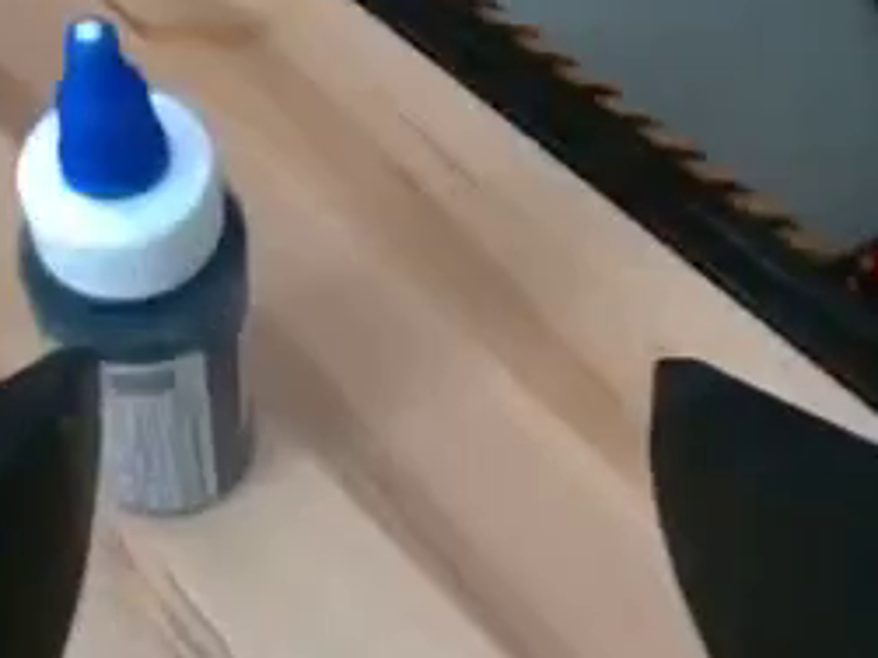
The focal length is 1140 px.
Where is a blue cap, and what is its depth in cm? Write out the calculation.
Location: (103, 103)
Endpoints: (57, 111), (151, 105)
Apparent size = √((151 - 57)² + (111 - 105)²) = 94 px
Real size ≈ 1.2 cm
Depth = focal length · real size / apparent size = 1140 · 1.2 / 94 = 14.6 cm
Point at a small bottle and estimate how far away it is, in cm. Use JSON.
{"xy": [134, 229], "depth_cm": 15.1}
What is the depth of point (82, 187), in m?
0.151
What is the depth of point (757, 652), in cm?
8.8
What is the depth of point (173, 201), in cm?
15.2
